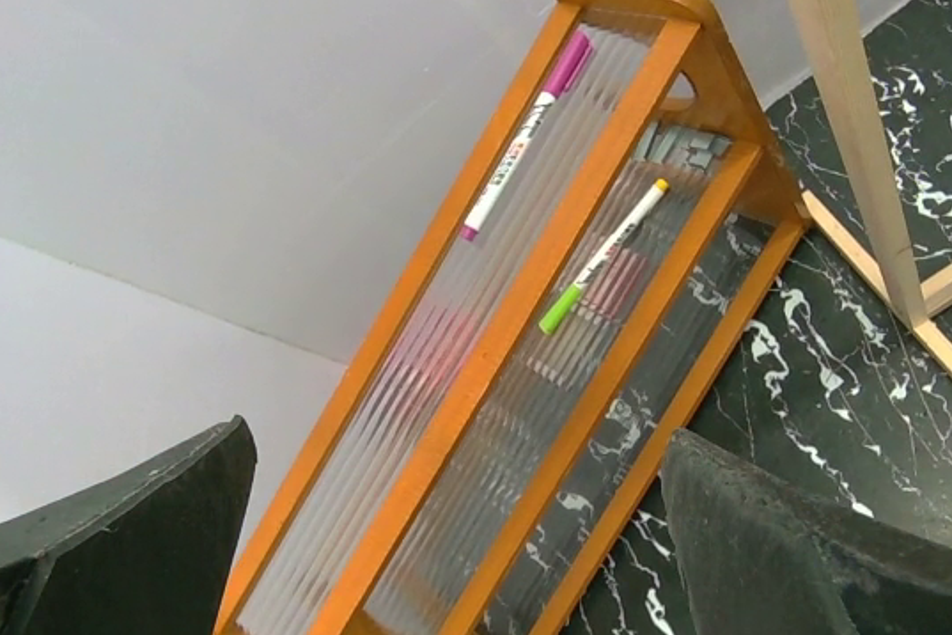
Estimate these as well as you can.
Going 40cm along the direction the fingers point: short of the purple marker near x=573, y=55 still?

nope

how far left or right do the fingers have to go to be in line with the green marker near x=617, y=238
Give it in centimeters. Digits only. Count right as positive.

11.6

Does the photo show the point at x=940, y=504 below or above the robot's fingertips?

below

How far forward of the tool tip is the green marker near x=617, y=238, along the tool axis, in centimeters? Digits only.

31.2

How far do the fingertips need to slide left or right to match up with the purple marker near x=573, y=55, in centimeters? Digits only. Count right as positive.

6.7

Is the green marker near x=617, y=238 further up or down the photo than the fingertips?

up

